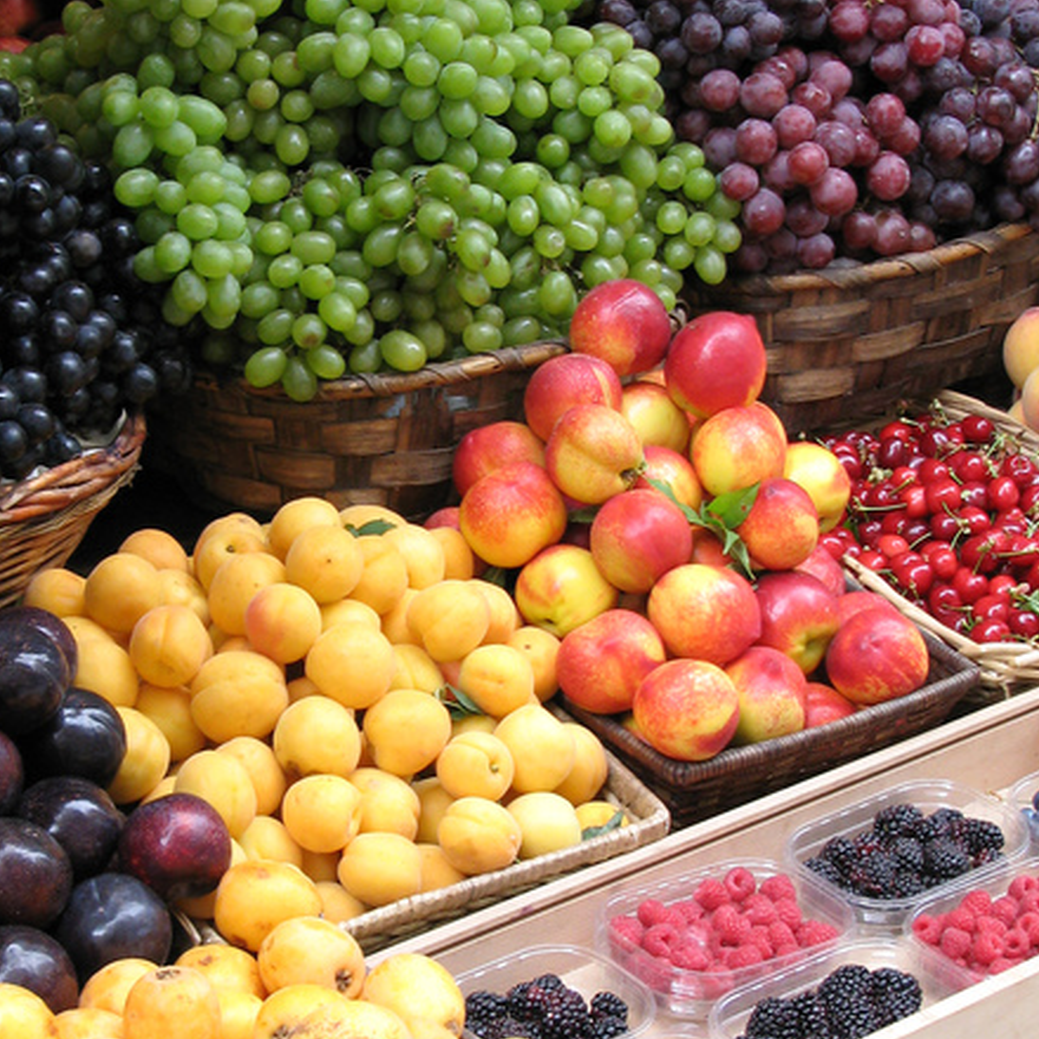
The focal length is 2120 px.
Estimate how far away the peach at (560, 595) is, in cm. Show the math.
Endpoints: (520, 612), (597, 565)
Real size: about 8.7 cm
Size in pixels = sqrt((597 - 520)^2 + (612 - 565)^2) = 90 px
Depth = focal length * real size / size in pixels = 2120 * 8.7 / 90 = 204.9 cm
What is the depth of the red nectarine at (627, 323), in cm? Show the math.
Endpoints: (580, 300), (666, 353)
Real size: about 10.5 cm
Size in pixels = sqrt((666 - 580)^2 + (353 - 300)^2) = 101 px
Depth = focal length * real size / size in pixels = 2120 * 10.5 / 101 = 220.4 cm
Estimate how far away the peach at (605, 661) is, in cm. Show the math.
Endpoints: (556, 661), (665, 661)
Real size: about 10.1 cm
Size in pixels = 665 - 556 = 109 px
Depth = focal length * real size / size in pixels = 2120 * 10.1 / 109 = 196.4 cm
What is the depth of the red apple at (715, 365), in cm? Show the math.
Endpoints: (712, 311), (712, 415)
Real size: about 10.6 cm
Size in pixels = 415 - 311 = 104 px
Depth = focal length * real size / size in pixels = 2120 * 10.6 / 104 = 216.1 cm
